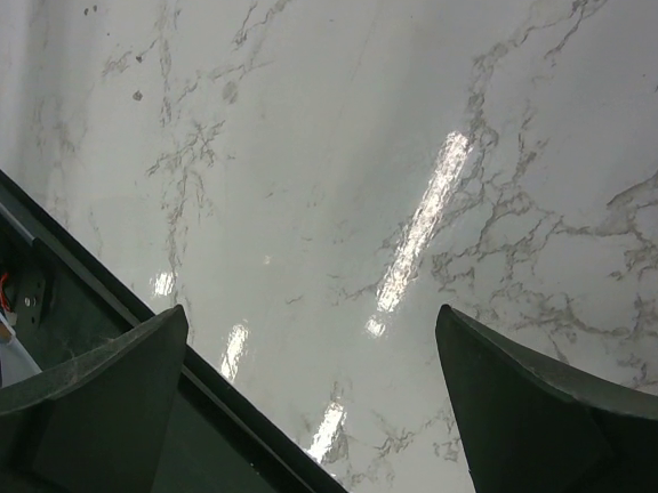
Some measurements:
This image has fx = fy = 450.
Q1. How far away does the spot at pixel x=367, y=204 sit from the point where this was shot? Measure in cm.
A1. 22.2

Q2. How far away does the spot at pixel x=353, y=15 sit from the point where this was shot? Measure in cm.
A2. 21.8

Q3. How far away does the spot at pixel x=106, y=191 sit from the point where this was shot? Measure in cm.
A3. 34.8

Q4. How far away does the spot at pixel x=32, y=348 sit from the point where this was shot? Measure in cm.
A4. 43.4

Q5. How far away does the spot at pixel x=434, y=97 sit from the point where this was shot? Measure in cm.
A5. 19.9

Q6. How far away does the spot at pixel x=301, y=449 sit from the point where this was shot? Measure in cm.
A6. 25.8

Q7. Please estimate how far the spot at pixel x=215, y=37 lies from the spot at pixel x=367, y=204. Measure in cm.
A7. 14.5

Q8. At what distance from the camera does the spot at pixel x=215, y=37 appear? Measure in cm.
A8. 26.9

